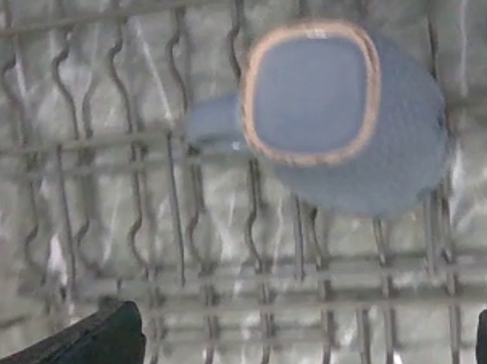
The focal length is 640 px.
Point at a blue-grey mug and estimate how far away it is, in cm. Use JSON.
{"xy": [337, 108], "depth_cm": 18.2}
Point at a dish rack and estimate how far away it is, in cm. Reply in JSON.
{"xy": [21, 21], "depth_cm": 30.9}
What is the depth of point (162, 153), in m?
0.302
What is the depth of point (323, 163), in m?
0.184
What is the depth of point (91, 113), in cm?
30.8
